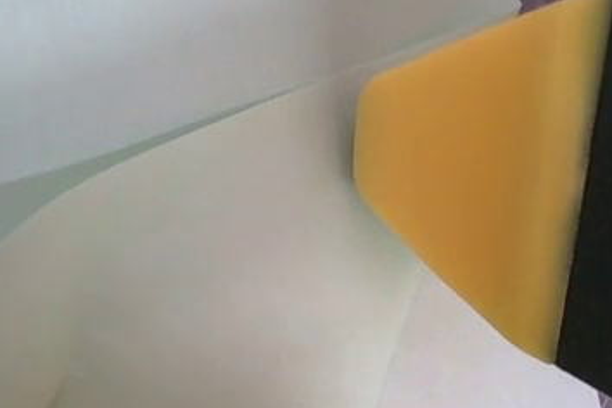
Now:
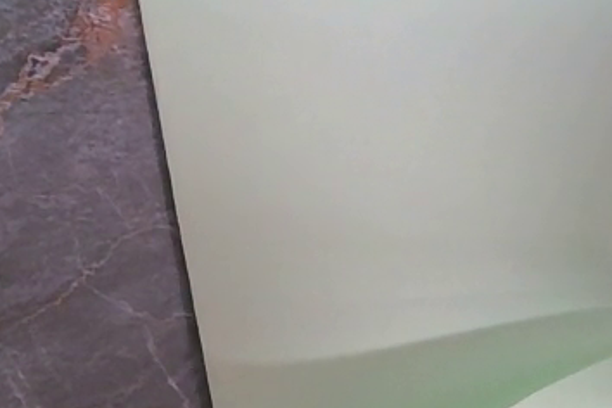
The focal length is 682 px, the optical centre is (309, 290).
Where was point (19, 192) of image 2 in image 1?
out of view
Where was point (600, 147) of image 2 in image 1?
out of view
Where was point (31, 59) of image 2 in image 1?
out of view
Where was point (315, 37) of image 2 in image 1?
out of view
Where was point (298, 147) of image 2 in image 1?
out of view
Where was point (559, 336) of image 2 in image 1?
hidden
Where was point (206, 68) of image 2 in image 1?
out of view
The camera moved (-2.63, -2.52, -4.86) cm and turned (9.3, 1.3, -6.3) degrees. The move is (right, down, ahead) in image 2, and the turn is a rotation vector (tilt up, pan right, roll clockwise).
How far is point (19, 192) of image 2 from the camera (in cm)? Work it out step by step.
Same point in image 1: out of view, so can't triangulate
Depth by eye ~ 10.2 cm
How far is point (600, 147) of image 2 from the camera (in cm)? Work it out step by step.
Same point in image 1: out of view, so can't triangulate
Depth by eye ~ 17.4 cm
